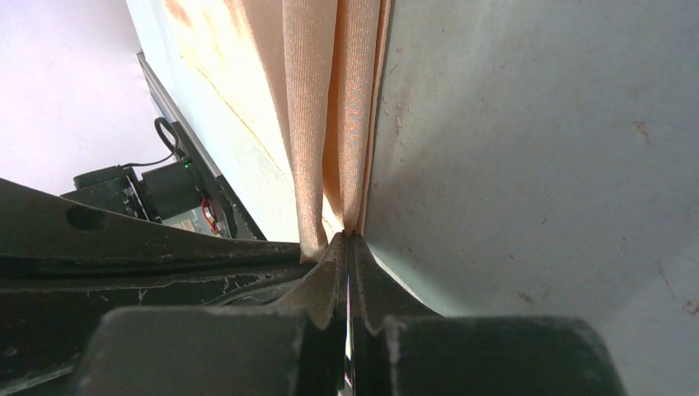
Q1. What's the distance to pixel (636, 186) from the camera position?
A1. 6.0 centimetres

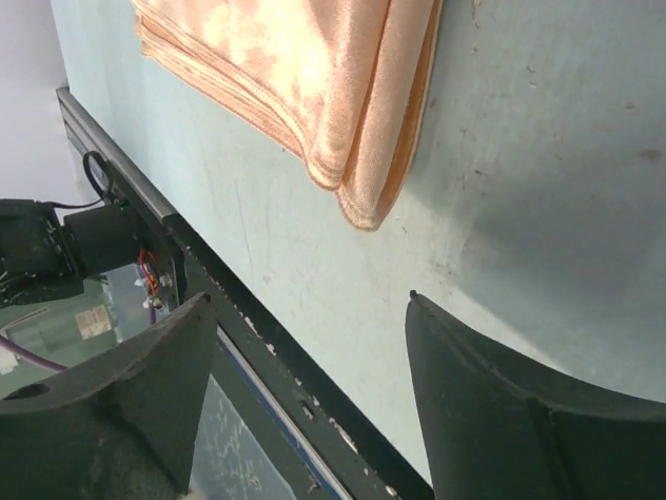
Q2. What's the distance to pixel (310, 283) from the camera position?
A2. 23.4 centimetres

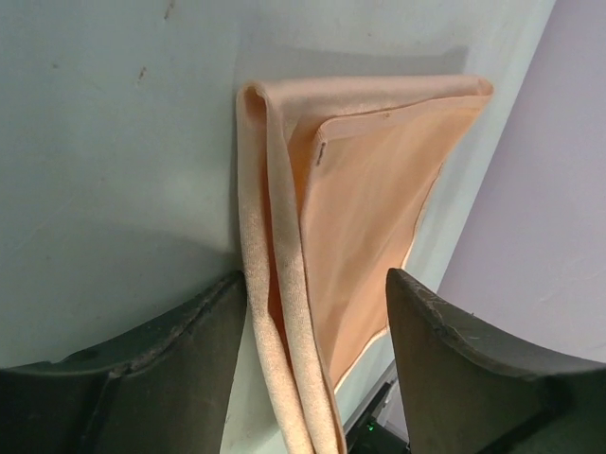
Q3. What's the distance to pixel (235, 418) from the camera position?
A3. 20.0 centimetres

